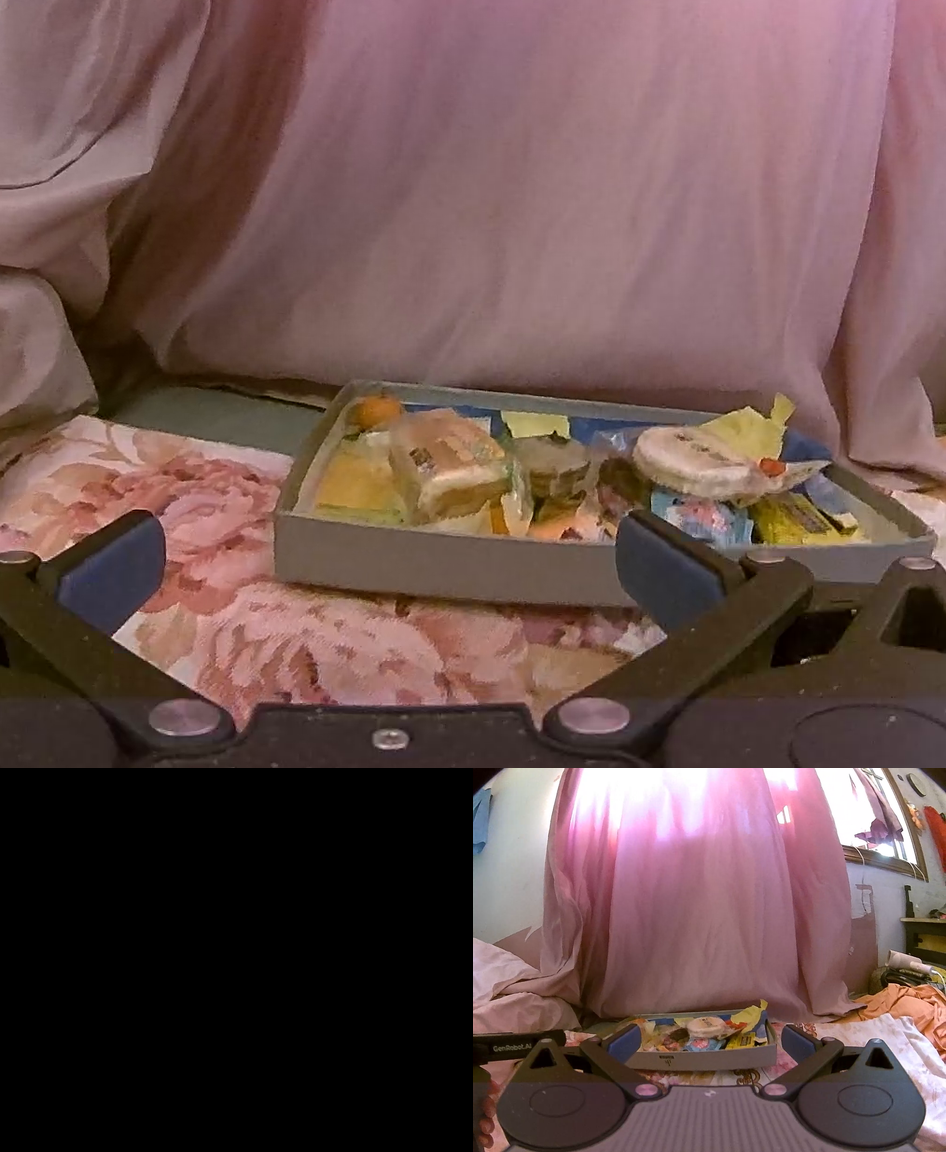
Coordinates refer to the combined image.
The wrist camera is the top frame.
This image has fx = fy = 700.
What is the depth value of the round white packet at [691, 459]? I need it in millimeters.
394
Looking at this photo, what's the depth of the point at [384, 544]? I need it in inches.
11.6
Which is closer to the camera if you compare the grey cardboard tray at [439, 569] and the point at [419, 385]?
grey cardboard tray at [439, 569]
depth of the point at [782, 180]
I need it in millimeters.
508
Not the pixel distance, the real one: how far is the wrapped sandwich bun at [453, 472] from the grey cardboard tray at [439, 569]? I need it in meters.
0.047
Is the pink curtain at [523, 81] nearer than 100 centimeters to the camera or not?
Yes
